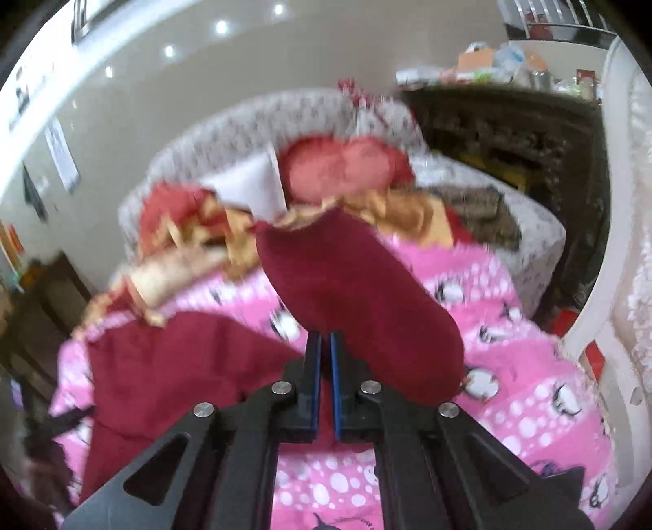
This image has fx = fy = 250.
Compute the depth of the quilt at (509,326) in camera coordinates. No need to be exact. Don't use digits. twenty-seven centimetres
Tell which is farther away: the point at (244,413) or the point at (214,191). the point at (214,191)
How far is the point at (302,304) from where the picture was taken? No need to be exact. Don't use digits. thirteen centimetres
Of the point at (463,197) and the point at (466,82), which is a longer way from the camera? the point at (466,82)
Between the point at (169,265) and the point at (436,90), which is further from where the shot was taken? the point at (436,90)
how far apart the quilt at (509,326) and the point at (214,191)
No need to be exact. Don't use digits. eighty-two centimetres
